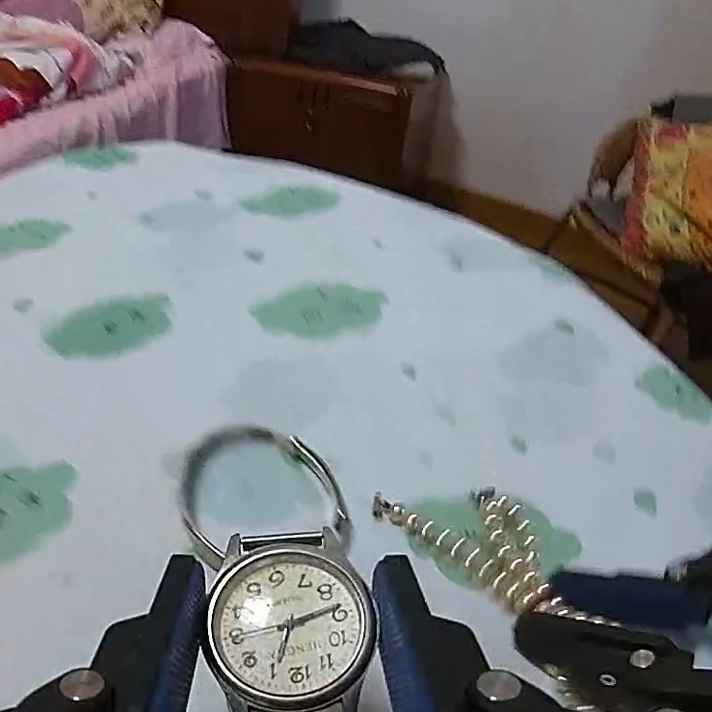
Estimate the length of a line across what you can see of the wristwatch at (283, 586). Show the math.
Actual size ≈ 3.0 cm
Edges: (207, 605), (354, 570)
Apparent size = √((354 − 207)² + (605 − 570)²) = 151 px
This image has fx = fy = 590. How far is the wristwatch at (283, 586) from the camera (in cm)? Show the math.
Depth = focal length × actual size ÷ apparent size = 590 × 3.0 ÷ 151 = 11.7 cm
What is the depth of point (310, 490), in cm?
22.3
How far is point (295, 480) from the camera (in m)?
0.23
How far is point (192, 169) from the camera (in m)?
0.42
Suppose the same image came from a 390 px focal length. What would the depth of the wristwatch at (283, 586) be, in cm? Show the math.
Depth = focal length × actual size ÷ apparent size = 390 × 3.0 ÷ 151 = 7.7 cm
